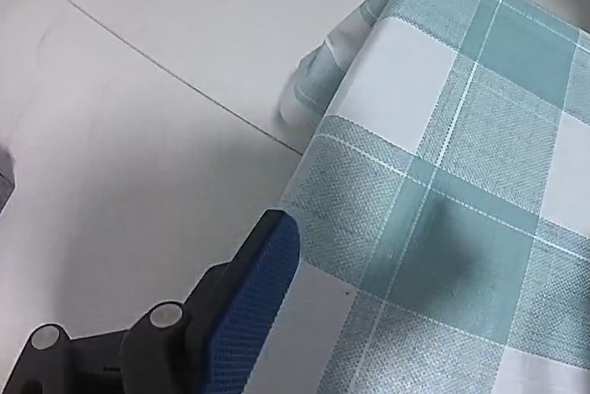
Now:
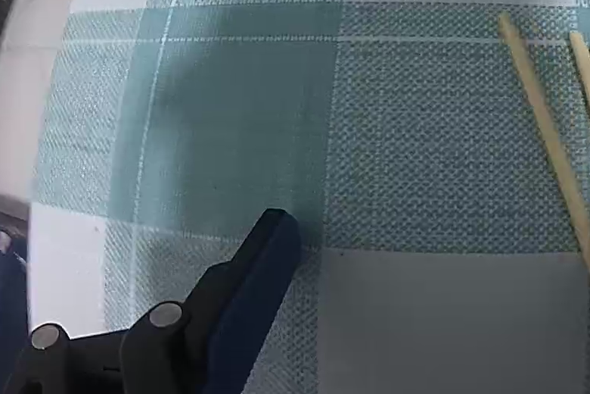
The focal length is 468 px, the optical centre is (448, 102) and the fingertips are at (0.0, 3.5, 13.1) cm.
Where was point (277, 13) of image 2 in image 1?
[504, 206]
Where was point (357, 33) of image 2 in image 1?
[544, 237]
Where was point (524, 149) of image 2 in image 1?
out of view
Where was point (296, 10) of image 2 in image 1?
[515, 210]
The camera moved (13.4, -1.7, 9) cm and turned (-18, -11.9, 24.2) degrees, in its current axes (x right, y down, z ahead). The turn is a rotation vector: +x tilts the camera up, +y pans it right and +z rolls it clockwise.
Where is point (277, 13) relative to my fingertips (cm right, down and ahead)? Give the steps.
Same point in image 1: (504, 206)
Lens distortion: small
Without the rotation = (504, 206) rotated by (18, 11.9, -24.2) degrees = (612, 8)
Disparity in x = 612 − 277 = 335 px
Pixels from centre = 612 − 448 = 164 px
Depth = (focal length × move right − pixels from centre × move ahead) / disparity = (468 × 13.4 − 164 × 9) / 335 = (6271.2 − 1476) / 335 = 4795.2 / 335 = 14.3 cm
Right of the camera ≈ -5.6 cm
Down from the camera ≈ -2.9 cm
Offset = (right, down, depth) − fingertips = (-5.6, -2.9, 14.3) − (0.0, 3.5, 13.1) = (-5.6, -6.4, 1.2) cm
If I closed now, would that point be between the fingertips? no
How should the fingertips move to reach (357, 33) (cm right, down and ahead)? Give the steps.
Same point in image 1: (544, 237)
Lens distortion: small
Without the rotation = (544, 237) rotated by (18, 11.9, -24.2) degrees = (664, 20)
Disparity in x = 664 − 357 = 307 px
Pixels from centre = 664 − 448 = 216 px
Depth = (focal length × move right − pixels from centre × move ahead) / disparity = (468 × 13.4 − 216 × 9) / 307 = (6271.2 − 1944) / 307 = 4327.2 / 307 = 14.1 cm
Right of the camera = (x − centre x) × depth / focal length = (357 − 448) × 14.1 / 468 = -2.7 cm
Down from the camera = (y − centre y) × depth / focal length = (33 − 102) × 14.1 / 468 = -2.1 cm
Offset = (right, down, depth) − fingertips = (-2.7, -2.1, 14.1) − (0.0, 3.5, 13.1) = (-2.7, -5.6, 1.0) cm
If I closed now, would that point be between the fingertips? no
